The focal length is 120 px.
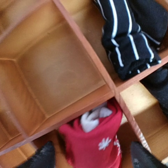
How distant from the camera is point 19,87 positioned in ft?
0.379

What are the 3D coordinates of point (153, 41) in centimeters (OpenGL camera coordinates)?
(6.1, 3.9, -8.8)

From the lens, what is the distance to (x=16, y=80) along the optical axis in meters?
0.116

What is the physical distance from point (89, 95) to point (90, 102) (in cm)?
3.2

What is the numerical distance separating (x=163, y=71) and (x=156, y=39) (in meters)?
0.033

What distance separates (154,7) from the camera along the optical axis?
0.071 metres

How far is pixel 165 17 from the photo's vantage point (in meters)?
0.069

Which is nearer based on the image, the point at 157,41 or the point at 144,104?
the point at 157,41

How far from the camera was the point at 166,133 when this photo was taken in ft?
0.344

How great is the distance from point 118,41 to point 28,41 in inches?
3.76

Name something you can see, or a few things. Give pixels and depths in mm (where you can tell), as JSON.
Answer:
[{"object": "wooden tray", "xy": [82, 101]}, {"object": "black white-striped roll", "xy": [127, 38], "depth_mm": 73}]

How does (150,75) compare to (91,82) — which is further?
(91,82)

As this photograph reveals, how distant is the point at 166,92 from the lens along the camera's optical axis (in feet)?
0.238

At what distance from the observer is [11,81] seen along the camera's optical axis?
0.106 m

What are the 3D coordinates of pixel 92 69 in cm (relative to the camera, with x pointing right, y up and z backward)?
(0.8, 1.5, -12.1)

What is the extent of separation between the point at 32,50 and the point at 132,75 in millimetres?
112

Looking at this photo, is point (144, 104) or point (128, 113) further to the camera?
point (144, 104)

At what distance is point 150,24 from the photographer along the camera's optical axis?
0.079 m
